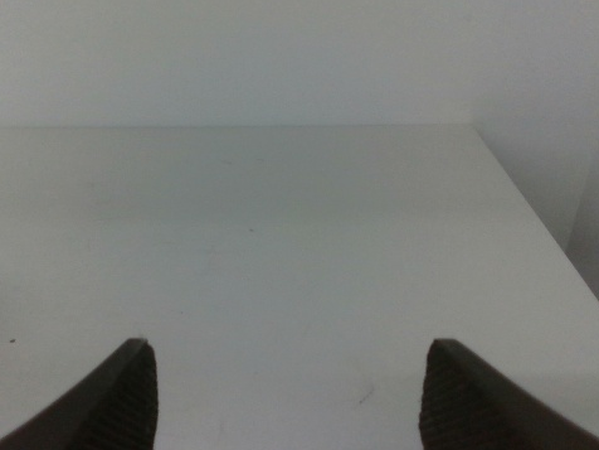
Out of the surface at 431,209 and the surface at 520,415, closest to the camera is the surface at 520,415.
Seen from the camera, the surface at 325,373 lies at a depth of 32.0 cm.
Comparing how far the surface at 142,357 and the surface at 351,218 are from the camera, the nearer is the surface at 142,357.
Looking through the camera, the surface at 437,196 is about 49.9 cm away.
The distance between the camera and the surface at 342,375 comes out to 31.9 cm.
